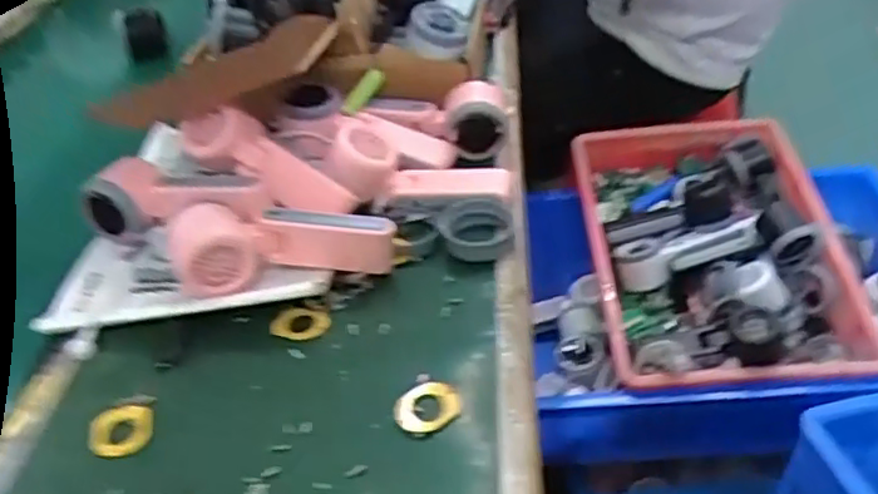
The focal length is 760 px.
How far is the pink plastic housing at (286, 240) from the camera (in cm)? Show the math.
Edge pixels: (166, 250), (393, 250)
Physical span ≈ 17.1 cm
Apparent span = 393 - 166 = 227 px
Distance = focal length * physical span / apparent span = 760 * 17.1 / 227 = 57.3 cm
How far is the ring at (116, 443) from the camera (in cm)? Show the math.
Edge pixels: (88, 432), (153, 431)
Physical span ≈ 4.2 cm
Apparent span = sqrt((153 - 88)^2 + (432 - 431)^2) = 65 px
Distance = focal length * physical span / apparent span = 760 * 4.2 / 65 = 49.1 cm
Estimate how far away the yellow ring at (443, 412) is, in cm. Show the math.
Edge pixels: (393, 409), (461, 409)
Physical span ≈ 4.4 cm
Apparent span = 461 - 393 = 68 px
Distance = focal length * physical span / apparent span = 760 * 4.4 / 68 = 49.2 cm
